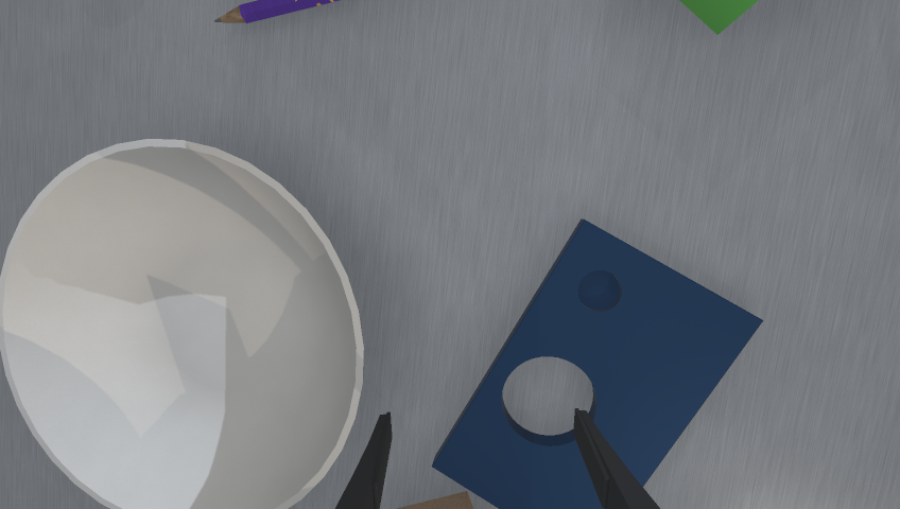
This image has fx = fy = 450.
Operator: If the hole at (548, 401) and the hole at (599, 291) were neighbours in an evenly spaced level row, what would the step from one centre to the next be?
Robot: Around 5.3 centimeters
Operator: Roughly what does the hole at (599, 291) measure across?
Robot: Around 1.7 centimeters
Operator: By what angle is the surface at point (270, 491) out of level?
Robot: Around 57°
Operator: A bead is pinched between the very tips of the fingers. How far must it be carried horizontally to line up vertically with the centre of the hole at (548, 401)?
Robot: Around 2.7 centimeters
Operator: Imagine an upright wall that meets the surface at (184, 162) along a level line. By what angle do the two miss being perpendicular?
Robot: Around 56°
